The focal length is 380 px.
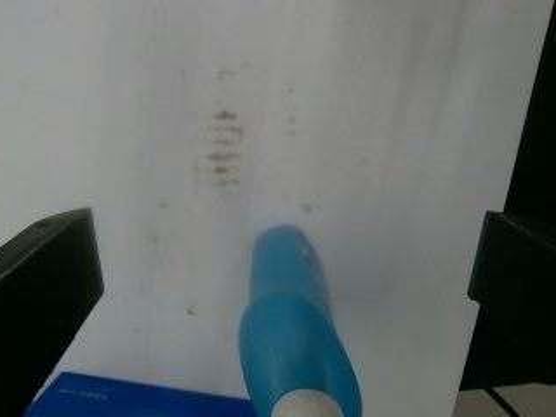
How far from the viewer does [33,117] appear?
30.8cm

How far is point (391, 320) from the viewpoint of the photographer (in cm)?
35.0

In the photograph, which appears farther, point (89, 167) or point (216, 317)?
point (216, 317)

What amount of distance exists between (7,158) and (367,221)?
0.32 meters

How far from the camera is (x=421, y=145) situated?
1.042 feet

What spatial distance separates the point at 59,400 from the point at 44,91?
0.28 metres

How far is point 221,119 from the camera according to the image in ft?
1.02

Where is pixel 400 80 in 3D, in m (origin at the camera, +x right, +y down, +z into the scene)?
(0.096, -0.101, 0.307)

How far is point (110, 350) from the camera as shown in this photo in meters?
0.35

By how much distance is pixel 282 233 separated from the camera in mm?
315

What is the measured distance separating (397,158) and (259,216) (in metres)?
0.12

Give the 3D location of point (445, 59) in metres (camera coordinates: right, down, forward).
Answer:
(0.130, -0.116, 0.304)

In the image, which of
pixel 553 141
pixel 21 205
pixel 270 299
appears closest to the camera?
pixel 270 299

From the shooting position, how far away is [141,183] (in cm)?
32.1

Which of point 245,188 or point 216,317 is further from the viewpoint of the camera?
point 216,317

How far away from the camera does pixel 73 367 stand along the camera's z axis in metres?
0.36

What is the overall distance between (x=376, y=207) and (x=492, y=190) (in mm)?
95

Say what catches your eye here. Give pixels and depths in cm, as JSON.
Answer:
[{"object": "blue bottle", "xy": [292, 339], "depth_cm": 17.9}]
